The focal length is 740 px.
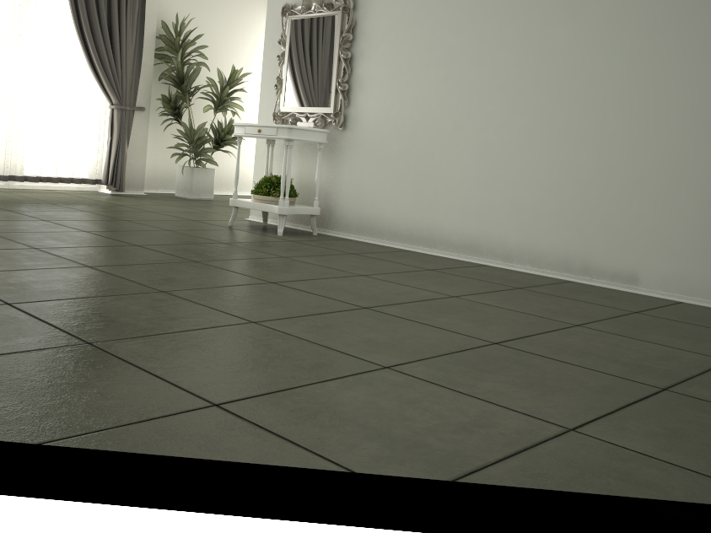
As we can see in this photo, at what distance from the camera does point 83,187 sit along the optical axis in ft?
26.4

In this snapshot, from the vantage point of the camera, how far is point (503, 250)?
473cm

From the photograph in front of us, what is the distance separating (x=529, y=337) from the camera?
280cm

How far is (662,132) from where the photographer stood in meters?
4.01

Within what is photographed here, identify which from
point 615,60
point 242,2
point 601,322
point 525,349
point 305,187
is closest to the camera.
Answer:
point 525,349

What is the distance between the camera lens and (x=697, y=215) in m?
3.92

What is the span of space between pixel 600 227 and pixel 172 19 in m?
6.15

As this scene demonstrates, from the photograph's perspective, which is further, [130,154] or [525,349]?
[130,154]

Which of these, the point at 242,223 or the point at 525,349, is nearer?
the point at 525,349

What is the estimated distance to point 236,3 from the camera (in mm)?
9134

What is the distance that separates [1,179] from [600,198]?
18.4 feet

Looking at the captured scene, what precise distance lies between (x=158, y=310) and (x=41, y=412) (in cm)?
106

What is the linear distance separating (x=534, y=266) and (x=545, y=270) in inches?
3.0

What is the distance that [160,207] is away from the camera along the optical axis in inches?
268

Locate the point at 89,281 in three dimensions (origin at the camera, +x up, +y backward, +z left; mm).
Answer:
(-61, -3112, 1107)

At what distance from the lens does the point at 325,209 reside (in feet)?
19.0

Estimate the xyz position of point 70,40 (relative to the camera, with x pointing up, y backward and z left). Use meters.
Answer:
(2.27, -7.30, 2.89)

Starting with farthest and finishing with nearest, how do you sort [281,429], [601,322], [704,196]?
1. [704,196]
2. [601,322]
3. [281,429]

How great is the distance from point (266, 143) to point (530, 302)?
307 centimetres

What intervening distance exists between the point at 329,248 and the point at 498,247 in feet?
3.58

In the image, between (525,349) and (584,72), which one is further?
(584,72)

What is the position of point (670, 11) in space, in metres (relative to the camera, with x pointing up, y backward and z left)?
(1.38, -3.93, -1.71)

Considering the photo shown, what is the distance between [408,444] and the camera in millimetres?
1657
